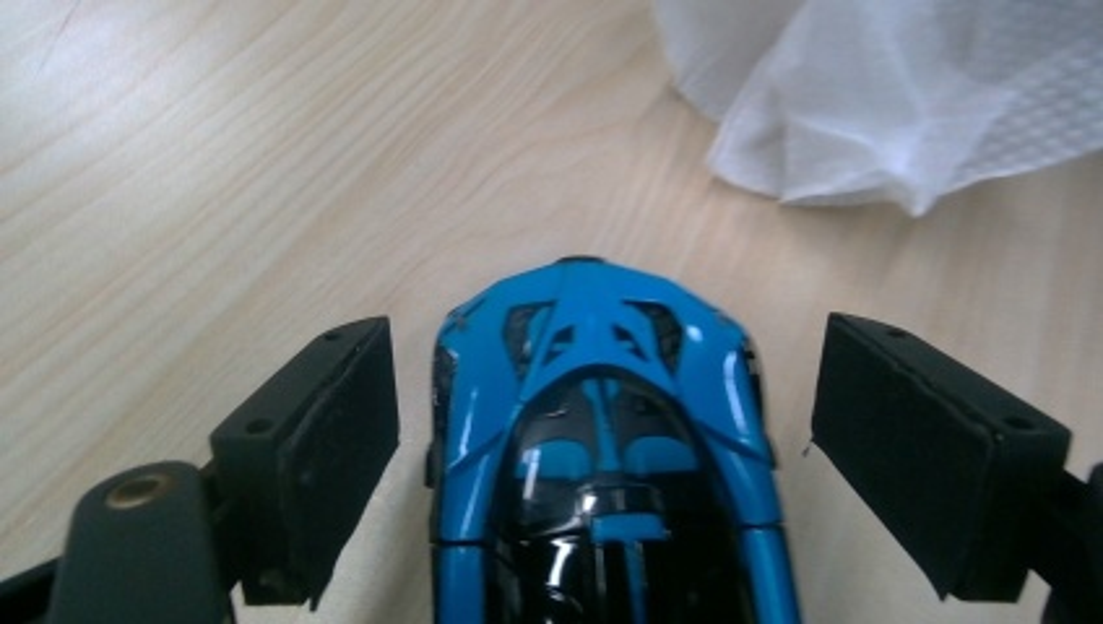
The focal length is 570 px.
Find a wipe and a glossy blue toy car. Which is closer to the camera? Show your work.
Wipe: pixel (885, 100), depth ≈ 14.6 cm
Glossy blue toy car: pixel (607, 521), depth ≈ 9.1 cm
Comparison: 9.1 < 14.6
Closer: glossy blue toy car
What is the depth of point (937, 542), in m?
0.069
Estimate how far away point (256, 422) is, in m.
0.064
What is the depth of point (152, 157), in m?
0.154
